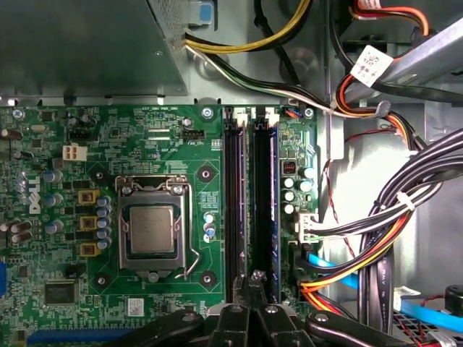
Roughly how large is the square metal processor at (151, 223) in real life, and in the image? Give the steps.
Physical span ≈ 3.2 cm
Opposite edges: (151, 206), (152, 252)
Apparent span = √((152 - 151)² + (252 - 206)²) = 46 px
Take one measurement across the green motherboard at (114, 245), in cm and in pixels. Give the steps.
Physical span ≈ 16.0 cm
Opposite edges: (114, 106), (114, 330)
Apparent span = 330 - 106 = 224 px
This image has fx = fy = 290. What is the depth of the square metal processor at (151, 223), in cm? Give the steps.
Depth = focal length · physical span / apparent span = 290 · 3.2 / 46 = 20.2 cm
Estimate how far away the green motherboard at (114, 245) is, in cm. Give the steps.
Depth = focal length · physical span / apparent span = 290 · 16.0 / 224 = 20.7 cm
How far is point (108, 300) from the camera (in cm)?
20.3
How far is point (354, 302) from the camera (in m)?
0.221
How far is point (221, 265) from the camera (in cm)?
20.6
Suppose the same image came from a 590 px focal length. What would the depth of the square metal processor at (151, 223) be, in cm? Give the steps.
Depth = focal length · physical span / apparent span = 590 · 3.2 / 46 = 41.0 cm
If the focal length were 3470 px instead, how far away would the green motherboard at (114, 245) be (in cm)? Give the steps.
Depth = focal length · physical span / apparent span = 3470 · 16.0 / 224 = 247.9 cm
